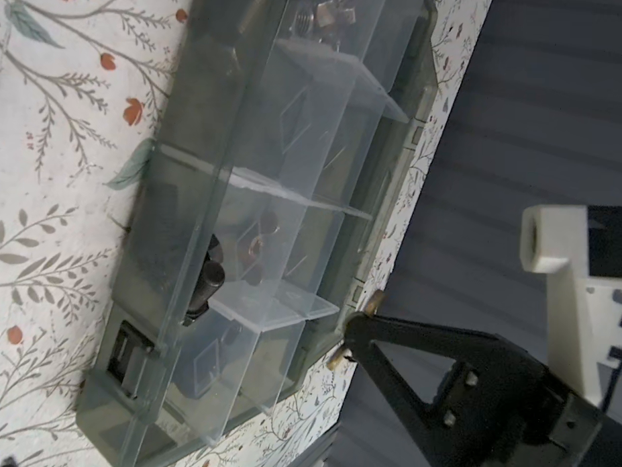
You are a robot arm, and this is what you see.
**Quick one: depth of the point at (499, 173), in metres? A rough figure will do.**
around 0.71 m

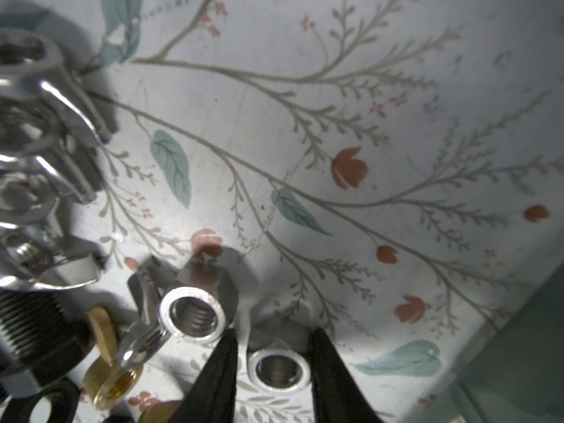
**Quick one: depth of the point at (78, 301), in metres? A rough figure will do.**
around 0.09 m

